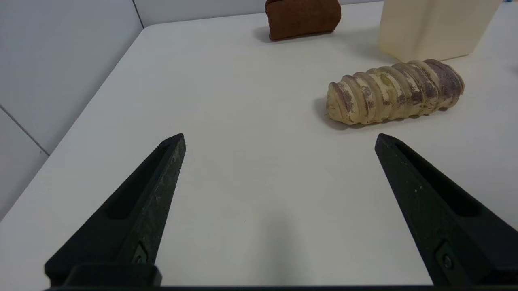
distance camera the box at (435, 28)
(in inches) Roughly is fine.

13

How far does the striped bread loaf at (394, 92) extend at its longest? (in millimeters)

150

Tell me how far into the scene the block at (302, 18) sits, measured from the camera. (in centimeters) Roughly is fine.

44

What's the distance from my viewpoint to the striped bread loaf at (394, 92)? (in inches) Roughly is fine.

11

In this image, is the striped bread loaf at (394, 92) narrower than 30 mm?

Nope.

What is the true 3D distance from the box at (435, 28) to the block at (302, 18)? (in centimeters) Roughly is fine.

20

